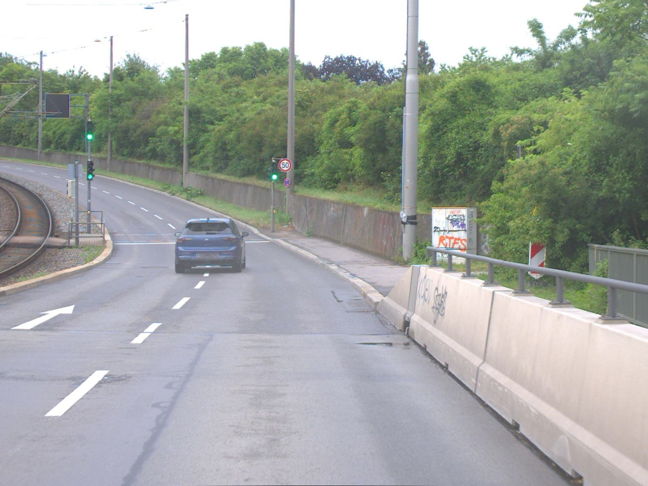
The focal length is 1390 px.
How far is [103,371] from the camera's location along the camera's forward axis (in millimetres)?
13559

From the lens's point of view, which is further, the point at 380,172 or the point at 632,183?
the point at 380,172

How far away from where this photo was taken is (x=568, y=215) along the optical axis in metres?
24.7

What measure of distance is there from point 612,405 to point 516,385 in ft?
9.42

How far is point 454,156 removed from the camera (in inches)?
1597

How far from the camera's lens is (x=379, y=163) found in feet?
173

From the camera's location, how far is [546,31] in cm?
4228

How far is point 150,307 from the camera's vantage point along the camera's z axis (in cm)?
2255

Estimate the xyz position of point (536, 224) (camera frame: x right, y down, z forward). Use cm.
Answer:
(374, -31, 2441)

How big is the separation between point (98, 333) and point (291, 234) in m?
41.7

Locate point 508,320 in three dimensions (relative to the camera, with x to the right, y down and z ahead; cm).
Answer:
(153, 64, 1154)

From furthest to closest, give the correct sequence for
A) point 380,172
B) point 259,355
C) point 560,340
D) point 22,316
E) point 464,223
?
point 380,172 > point 464,223 > point 22,316 > point 259,355 > point 560,340

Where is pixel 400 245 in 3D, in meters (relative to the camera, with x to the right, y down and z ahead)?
(2.26, 0.08, 40.88)

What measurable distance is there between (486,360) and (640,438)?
209 inches

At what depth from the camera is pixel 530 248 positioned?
26.1 m

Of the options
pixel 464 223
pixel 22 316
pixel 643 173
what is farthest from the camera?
pixel 464 223

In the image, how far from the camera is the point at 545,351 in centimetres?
978

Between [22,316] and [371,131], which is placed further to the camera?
[371,131]

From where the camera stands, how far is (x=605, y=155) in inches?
964

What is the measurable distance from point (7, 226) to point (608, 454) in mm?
55957

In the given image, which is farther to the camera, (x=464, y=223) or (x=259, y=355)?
(x=464, y=223)

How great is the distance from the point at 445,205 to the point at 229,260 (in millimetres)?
8299

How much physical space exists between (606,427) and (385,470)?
1417 millimetres
